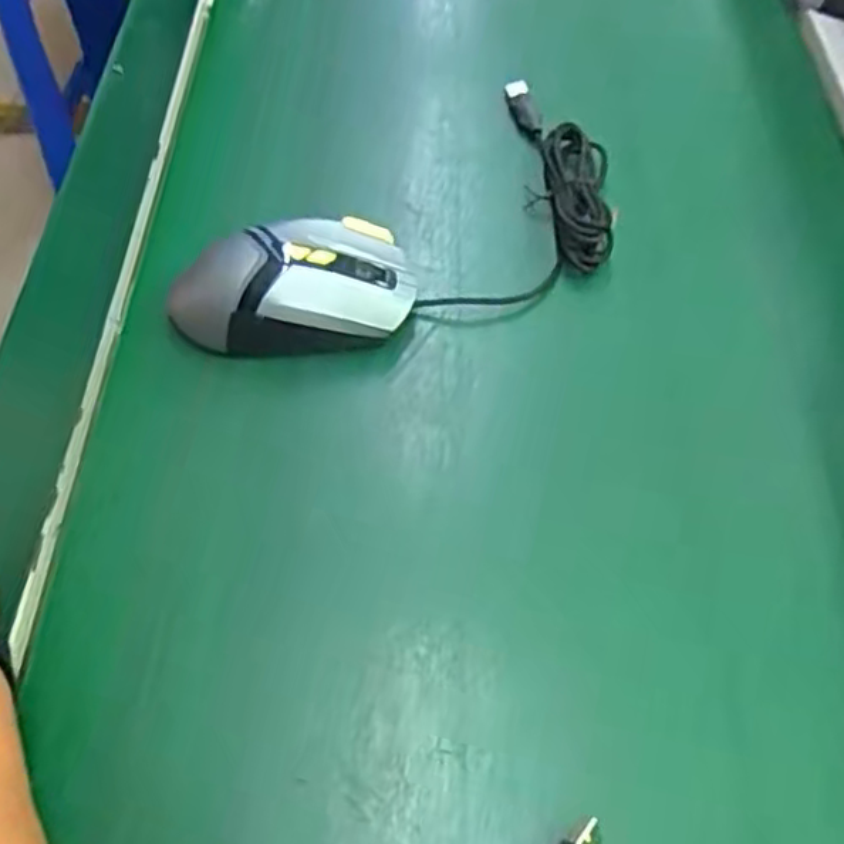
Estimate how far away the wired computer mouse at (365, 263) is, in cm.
44.6
